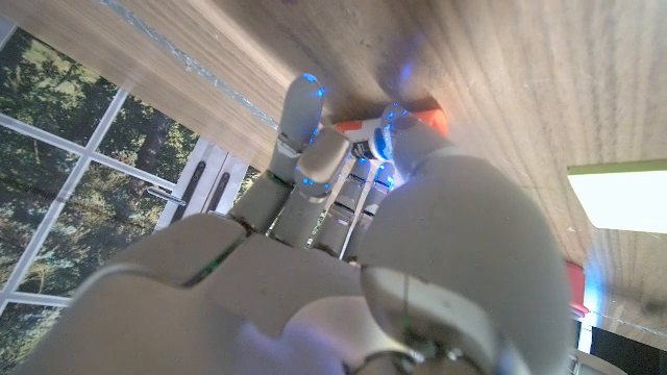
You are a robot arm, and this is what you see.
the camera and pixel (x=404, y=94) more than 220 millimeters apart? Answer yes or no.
No.
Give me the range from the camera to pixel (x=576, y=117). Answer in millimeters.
124
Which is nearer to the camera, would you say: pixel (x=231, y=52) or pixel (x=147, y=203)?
pixel (x=231, y=52)
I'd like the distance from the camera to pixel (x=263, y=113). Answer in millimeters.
260
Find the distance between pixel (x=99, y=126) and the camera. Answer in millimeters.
364
